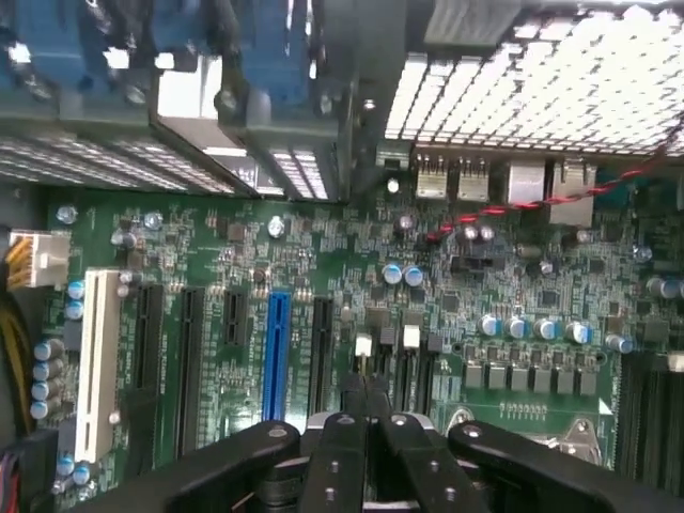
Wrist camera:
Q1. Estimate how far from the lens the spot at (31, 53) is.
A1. 7.7 centimeters

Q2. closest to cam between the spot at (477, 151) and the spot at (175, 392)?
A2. The spot at (477, 151)

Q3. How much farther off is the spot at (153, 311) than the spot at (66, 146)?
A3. 8.0 centimeters

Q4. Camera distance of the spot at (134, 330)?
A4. 20.1 centimeters

